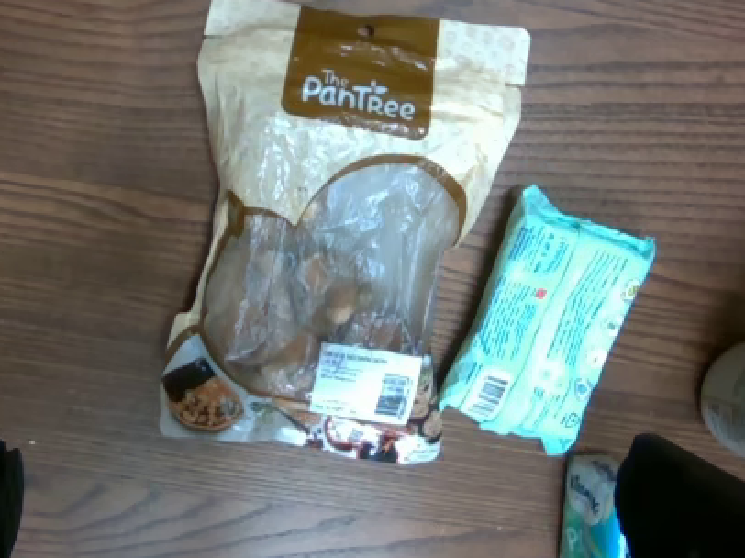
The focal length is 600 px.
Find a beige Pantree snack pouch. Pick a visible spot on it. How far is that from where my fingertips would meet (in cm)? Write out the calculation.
Where the fingertips would meet: pixel (294, 467), depth ≈ 9.5 cm
Beige Pantree snack pouch: pixel (364, 105), depth ≈ 28.0 cm
Ahead = object depth - fingertip depth = 28.0 - 9.5 = 18.5 cm
Right of the fingertips ≈ 3.1 cm
Down from the fingertips ≈ -10.5 cm
Straight-line distance = sqrt(ahead^2 + right^2 + down^2) = sqrt(18.5^2 + 3.1^2 + (-10.5)^2) = 21.5 cm
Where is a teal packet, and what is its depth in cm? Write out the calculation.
Location: (573, 265)
Opposite edges: (497, 432), (589, 222)
Apparent size = sqrt((589 - 497)^2 + (432 - 222)^2) = 229 px
Physical size ≈ 11.7 cm
Distance = focal length * physical size / apparent size = 600 * 11.7 / 229 = 30.7 cm
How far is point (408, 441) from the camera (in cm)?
30.5
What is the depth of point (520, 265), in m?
0.294
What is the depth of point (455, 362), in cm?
30.9
